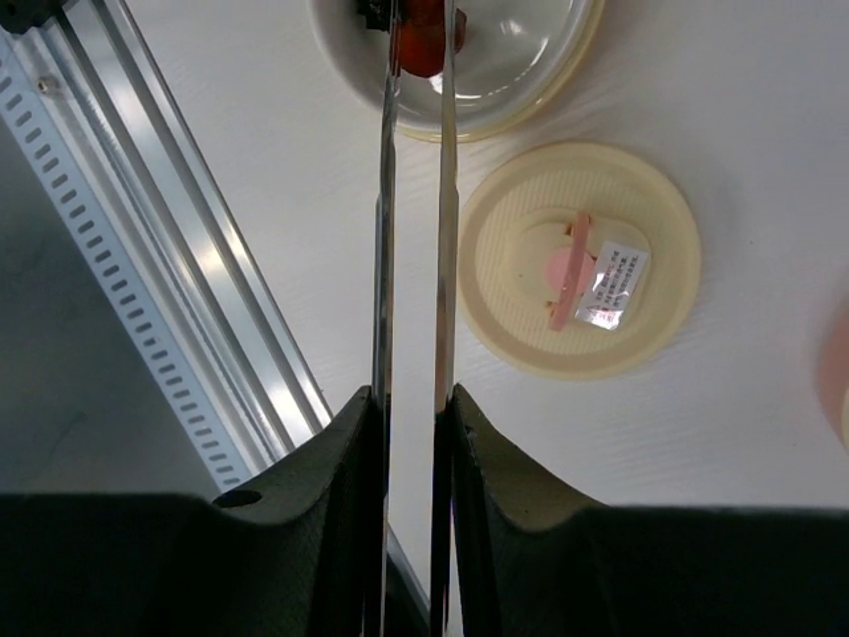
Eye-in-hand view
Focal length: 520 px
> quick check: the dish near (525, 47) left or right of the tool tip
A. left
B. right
B
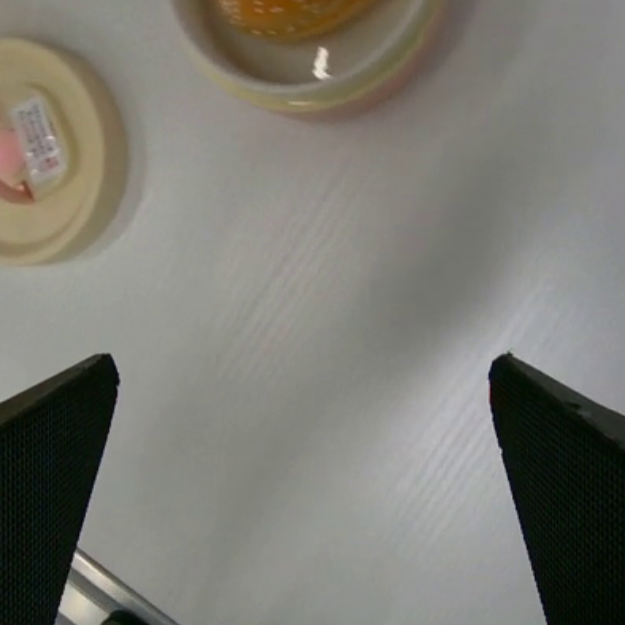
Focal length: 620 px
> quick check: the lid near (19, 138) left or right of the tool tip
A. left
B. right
A
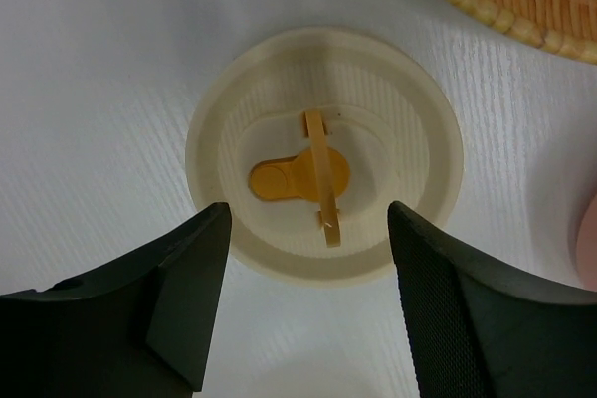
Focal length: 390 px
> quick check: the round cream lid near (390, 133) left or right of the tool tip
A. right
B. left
A
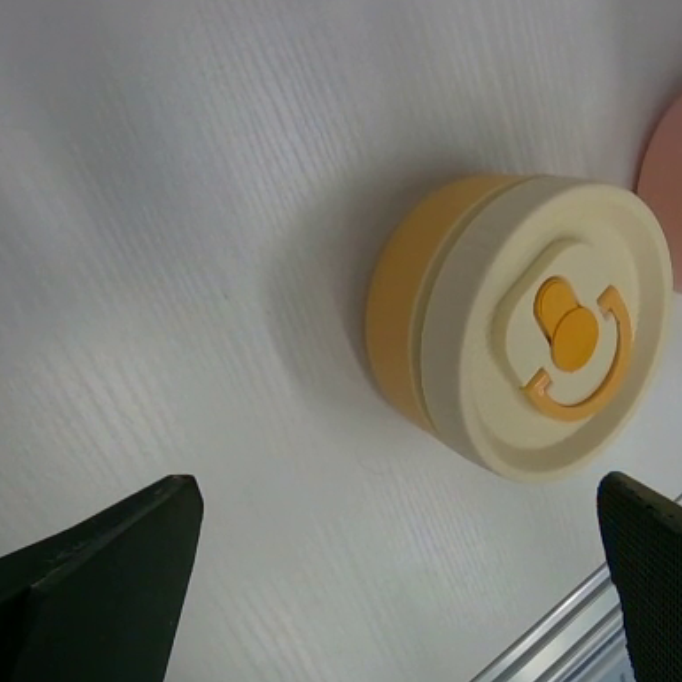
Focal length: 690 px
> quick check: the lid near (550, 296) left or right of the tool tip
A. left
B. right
B
